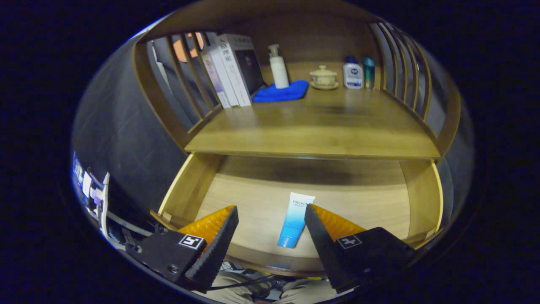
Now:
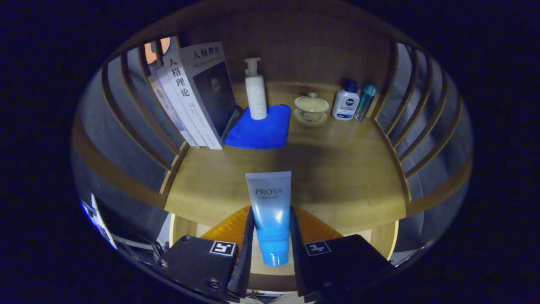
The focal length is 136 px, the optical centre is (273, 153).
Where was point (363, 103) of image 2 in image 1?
[369, 75]
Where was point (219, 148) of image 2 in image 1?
[248, 105]
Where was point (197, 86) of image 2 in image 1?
[236, 56]
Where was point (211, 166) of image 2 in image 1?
[240, 114]
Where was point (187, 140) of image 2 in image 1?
[221, 102]
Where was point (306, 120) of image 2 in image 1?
[321, 85]
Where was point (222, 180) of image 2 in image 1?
[248, 120]
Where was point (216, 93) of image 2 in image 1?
[248, 66]
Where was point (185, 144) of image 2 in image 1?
[220, 106]
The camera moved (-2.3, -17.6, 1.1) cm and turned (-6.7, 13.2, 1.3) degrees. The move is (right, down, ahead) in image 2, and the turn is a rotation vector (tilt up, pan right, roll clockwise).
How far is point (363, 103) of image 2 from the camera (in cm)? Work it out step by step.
Match in image 1: (369, 75)
Lens distortion: too large to triangulate
Depth ≈ 28.9 cm
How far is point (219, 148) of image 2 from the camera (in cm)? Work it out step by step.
Match in image 1: (248, 105)
Lens distortion: too large to triangulate
Depth ≈ 29.4 cm
